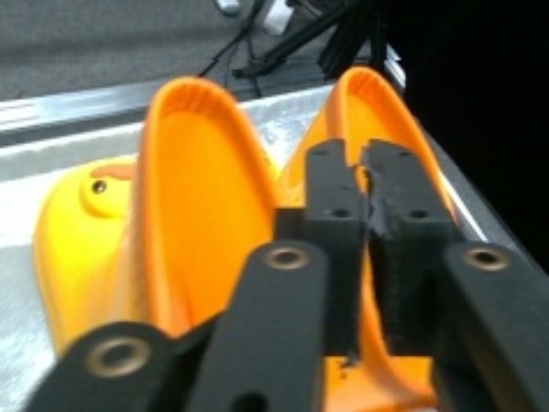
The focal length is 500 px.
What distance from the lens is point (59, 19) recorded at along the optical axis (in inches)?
61.18

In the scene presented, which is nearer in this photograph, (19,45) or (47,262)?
(47,262)

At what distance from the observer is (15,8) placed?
152.1cm

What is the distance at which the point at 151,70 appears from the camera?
1.573 metres

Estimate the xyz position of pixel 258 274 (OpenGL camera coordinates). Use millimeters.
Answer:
(-2, -10, -73)

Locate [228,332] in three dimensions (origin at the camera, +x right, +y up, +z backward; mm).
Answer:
(-5, -15, -63)

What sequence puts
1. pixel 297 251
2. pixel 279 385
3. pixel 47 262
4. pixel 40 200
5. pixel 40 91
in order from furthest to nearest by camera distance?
pixel 40 91, pixel 40 200, pixel 47 262, pixel 297 251, pixel 279 385

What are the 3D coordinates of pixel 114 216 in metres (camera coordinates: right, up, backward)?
(-0.096, -0.006, -0.317)

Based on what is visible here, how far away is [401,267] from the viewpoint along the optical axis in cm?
8.4

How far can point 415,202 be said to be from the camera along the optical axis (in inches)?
3.51

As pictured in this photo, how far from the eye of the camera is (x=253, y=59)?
1.691m

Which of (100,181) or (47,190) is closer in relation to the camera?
(100,181)

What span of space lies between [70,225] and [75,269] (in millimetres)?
29

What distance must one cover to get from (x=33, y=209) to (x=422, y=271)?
0.339 m

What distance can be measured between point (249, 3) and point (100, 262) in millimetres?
1772

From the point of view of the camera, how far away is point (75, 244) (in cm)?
30.9

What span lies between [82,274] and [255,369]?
0.267 m

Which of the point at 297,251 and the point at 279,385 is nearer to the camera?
the point at 279,385

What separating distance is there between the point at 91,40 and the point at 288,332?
5.486 ft

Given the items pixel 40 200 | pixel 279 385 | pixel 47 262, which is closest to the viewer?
pixel 279 385

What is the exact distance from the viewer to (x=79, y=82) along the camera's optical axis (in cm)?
146.4

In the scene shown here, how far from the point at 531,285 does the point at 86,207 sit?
0.293 m

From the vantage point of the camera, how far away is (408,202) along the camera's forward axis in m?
0.089
